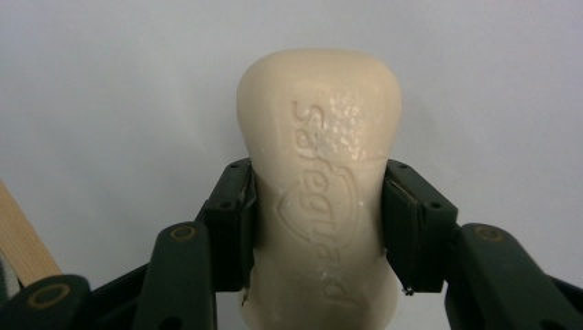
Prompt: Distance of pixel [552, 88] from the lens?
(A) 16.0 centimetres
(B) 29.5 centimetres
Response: (A)

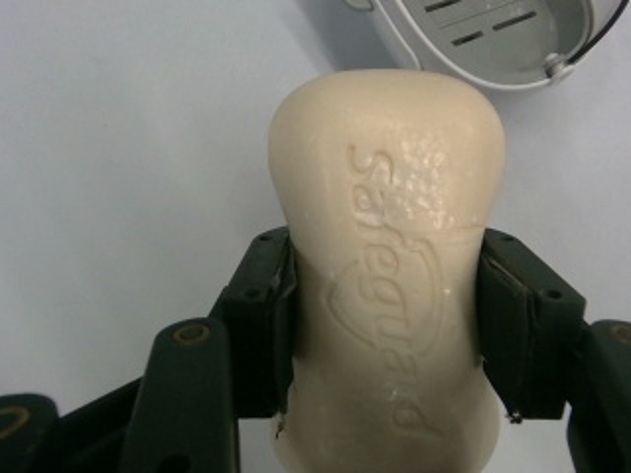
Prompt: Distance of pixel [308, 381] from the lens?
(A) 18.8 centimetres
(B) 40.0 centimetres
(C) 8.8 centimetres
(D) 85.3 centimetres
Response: (C)

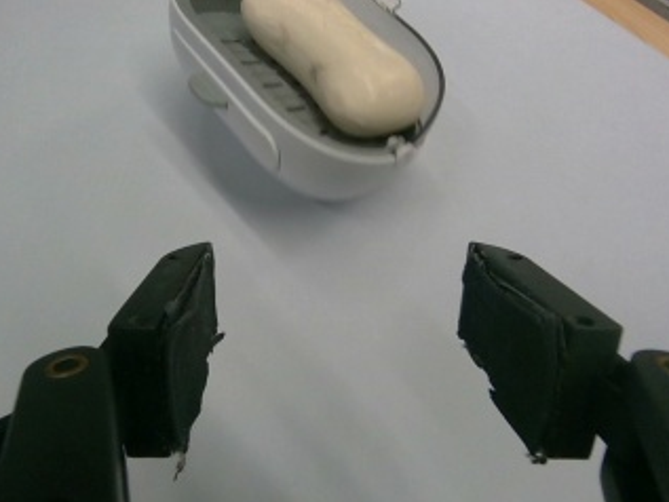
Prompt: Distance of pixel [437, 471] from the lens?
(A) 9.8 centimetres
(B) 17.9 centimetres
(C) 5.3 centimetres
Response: (B)

